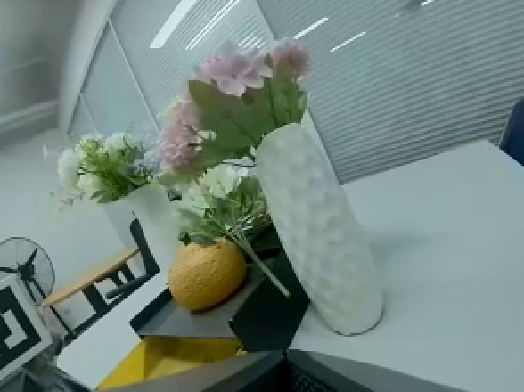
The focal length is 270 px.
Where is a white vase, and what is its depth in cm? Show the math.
Position in the image: (318, 228)
Edge pixels: (283, 246), (353, 215)
Size in pixels = √((353 − 283)² + (246 − 215)²) = 77 px
Physical size ≈ 6.6 cm
Distance from the camera = focal length × physical size ÷ size in pixels = 270 × 6.6 ÷ 77 = 23.1 cm
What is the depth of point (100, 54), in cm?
181.2
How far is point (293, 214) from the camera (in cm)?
21.8
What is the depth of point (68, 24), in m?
1.89
